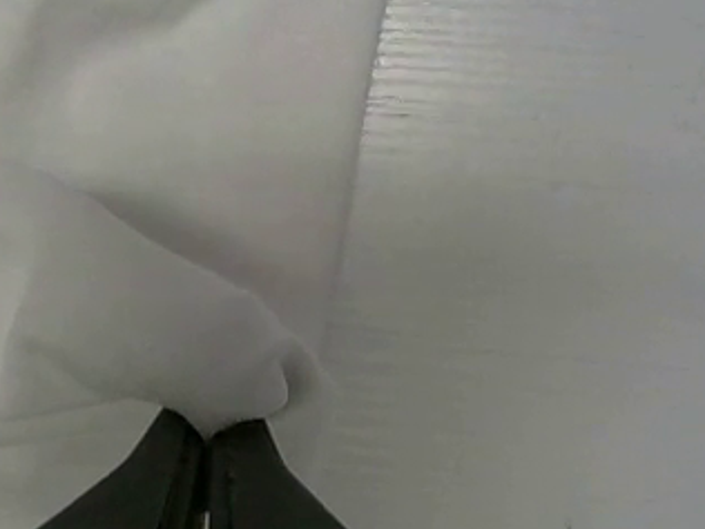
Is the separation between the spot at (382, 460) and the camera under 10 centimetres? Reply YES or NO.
NO
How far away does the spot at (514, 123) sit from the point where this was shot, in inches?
Somewhere near 8.6 inches.
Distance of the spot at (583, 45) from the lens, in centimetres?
Approximately 21.8 centimetres.
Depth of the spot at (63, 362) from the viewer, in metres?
Its depth is about 0.143 metres.
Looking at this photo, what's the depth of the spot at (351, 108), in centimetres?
That's 21.2 centimetres.
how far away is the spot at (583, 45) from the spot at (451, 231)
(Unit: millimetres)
About 53 millimetres, straight-line.
